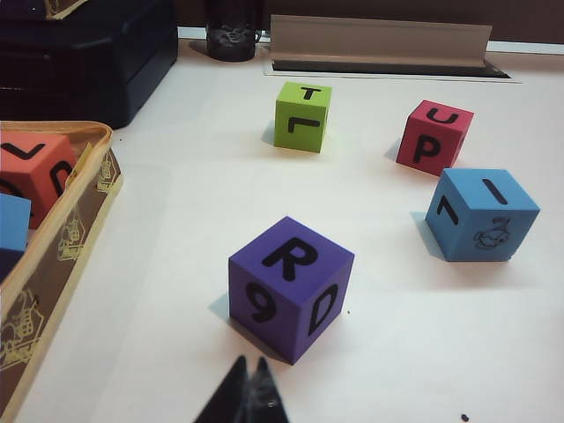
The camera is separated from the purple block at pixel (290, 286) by 201mm.
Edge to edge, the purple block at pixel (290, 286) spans 71mm.
